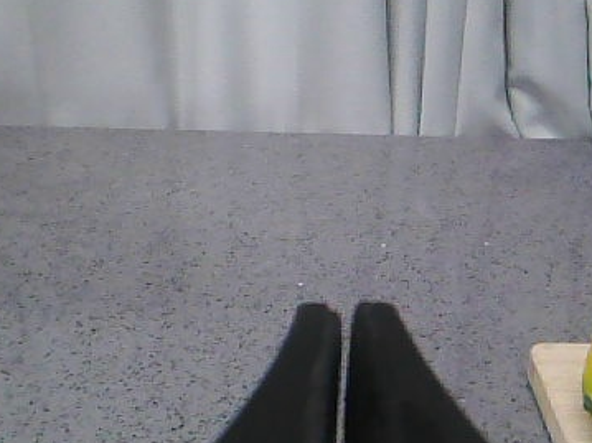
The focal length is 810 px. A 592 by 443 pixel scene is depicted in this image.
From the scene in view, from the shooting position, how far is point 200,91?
0.739m

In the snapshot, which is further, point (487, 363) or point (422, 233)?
point (422, 233)

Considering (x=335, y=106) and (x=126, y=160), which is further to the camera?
(x=335, y=106)

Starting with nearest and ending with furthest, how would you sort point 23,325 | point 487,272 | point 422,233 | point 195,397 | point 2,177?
point 195,397 < point 23,325 < point 487,272 < point 422,233 < point 2,177

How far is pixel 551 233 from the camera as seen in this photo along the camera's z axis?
0.580 meters

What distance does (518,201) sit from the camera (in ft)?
2.049

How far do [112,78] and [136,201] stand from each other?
16.3 centimetres

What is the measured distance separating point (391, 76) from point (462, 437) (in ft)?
2.194

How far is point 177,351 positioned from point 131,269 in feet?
0.311

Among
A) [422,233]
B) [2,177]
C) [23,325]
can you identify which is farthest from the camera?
[2,177]

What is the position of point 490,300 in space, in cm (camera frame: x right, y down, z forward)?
(12.0, 4.9, 50.4)

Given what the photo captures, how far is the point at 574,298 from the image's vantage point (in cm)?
50.6

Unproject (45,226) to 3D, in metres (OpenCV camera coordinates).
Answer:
(-0.174, 0.002, 0.587)

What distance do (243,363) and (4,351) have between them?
0.129 m

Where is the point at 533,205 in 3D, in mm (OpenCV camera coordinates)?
(183, -12, 619)

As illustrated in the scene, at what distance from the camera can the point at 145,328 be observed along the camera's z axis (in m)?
0.481

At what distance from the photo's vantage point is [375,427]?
3.40 inches

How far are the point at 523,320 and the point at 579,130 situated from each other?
0.314 meters

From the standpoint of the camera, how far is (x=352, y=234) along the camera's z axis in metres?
0.577

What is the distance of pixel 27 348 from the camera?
46.4 cm

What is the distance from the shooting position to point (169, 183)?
25.58 inches

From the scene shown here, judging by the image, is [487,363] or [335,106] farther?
[335,106]

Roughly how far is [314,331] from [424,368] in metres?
0.015
